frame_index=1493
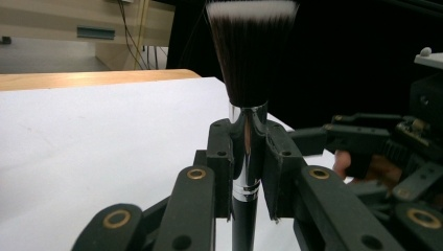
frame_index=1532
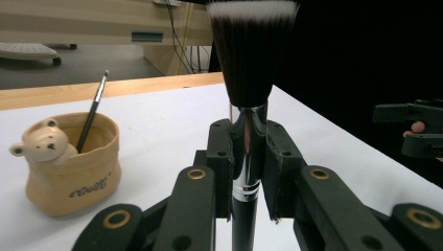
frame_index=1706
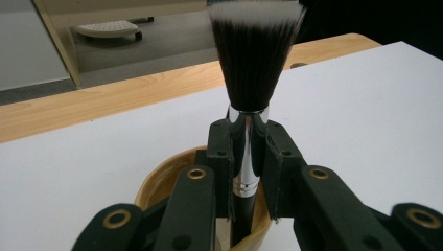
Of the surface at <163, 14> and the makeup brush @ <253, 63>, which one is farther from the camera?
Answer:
The surface at <163, 14>.
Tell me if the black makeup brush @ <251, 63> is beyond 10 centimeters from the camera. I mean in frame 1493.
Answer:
No.
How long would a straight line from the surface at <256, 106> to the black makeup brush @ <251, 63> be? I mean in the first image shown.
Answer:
1.6 centimeters.
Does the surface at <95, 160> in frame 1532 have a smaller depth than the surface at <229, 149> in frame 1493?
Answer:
No.
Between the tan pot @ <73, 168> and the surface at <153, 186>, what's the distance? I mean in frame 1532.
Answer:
10.3 centimeters.
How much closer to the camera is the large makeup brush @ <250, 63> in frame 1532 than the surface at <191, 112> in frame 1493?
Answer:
37.9 centimeters.
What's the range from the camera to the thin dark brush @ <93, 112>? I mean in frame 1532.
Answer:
24.0 centimeters.
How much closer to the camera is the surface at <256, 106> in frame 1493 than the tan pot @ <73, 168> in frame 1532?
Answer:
11.5 centimeters.
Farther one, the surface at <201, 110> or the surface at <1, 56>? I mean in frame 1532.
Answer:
The surface at <1, 56>.
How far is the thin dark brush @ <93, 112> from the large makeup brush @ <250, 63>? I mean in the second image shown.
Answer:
22.4 centimeters.
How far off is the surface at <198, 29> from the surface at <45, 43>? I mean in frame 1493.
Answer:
137.6 centimeters.
